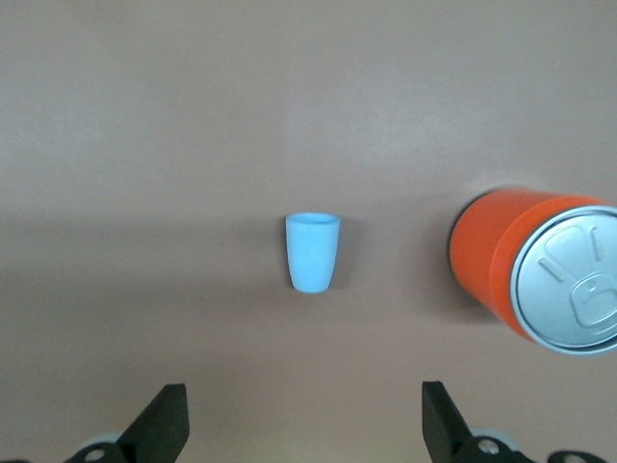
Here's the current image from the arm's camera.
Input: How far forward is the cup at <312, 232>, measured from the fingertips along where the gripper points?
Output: Roughly 39.1cm ahead of the tips.
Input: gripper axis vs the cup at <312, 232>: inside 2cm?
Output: No.
